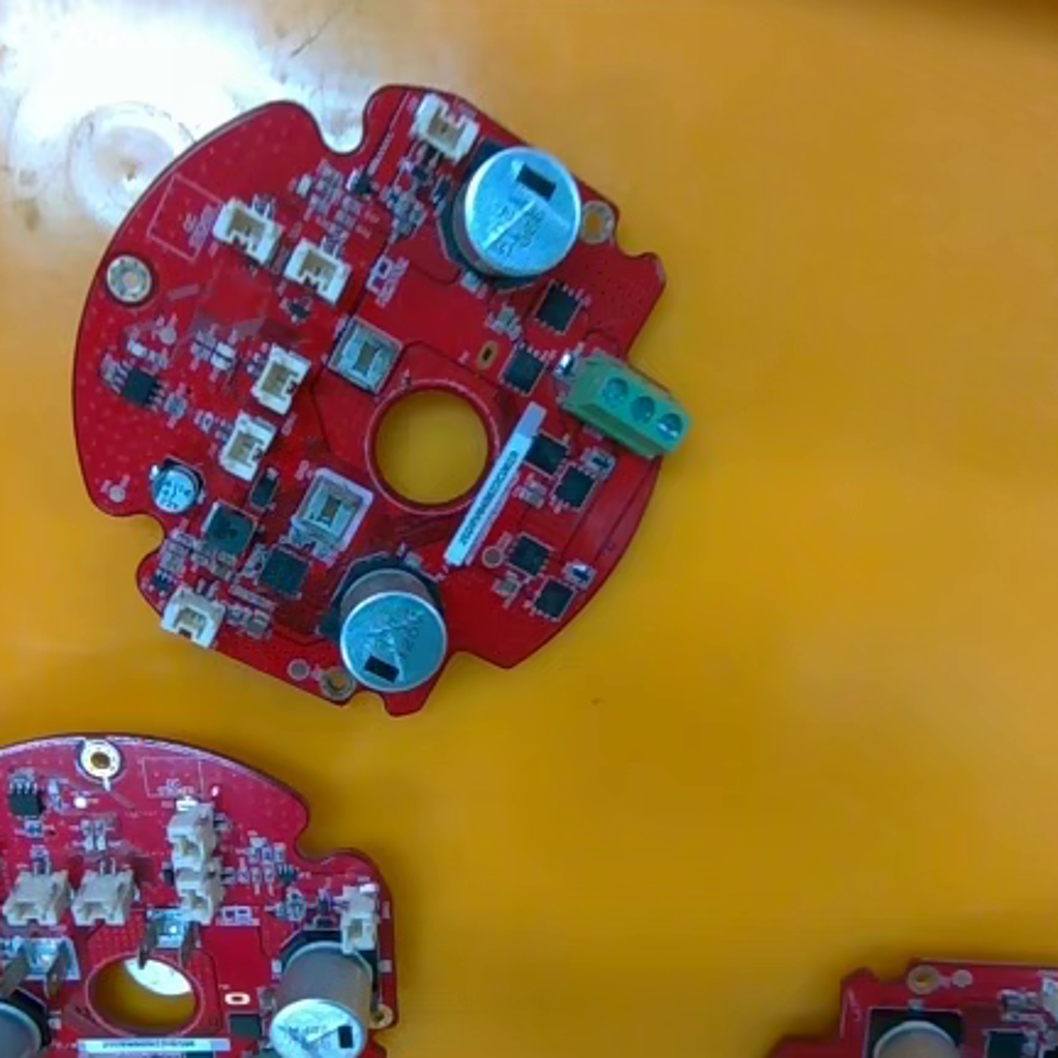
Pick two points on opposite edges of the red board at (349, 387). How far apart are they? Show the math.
Actual size ≈ 9.1 cm
Opposite edges: (109, 250), (626, 546)
Size in pixels = √((626 - 109)² + (546 - 250)²) = 596 px
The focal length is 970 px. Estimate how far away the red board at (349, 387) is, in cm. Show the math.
Distance = focal length · actual size / size in pixels = 970 · 9.1 / 596 = 14.8 cm
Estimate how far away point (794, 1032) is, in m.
0.193
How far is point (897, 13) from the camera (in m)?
0.146
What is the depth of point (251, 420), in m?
0.141
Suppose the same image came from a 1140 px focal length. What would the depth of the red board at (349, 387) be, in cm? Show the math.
Distance = focal length · actual size / size in pixels = 1140 · 9.1 / 596 = 17.4 cm
